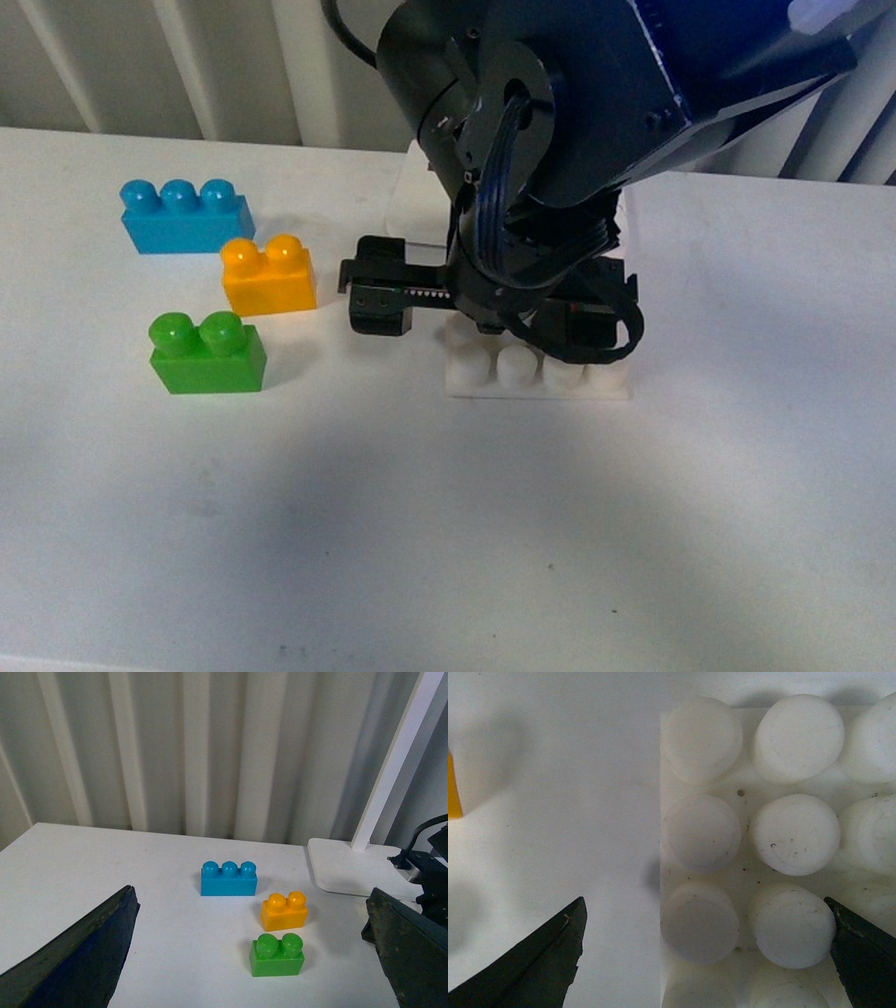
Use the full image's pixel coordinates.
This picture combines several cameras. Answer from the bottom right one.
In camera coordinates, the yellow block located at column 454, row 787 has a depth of 14 cm.
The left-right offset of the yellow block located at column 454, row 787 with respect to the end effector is 11 cm to the left.
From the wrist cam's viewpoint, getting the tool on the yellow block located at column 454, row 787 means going up.
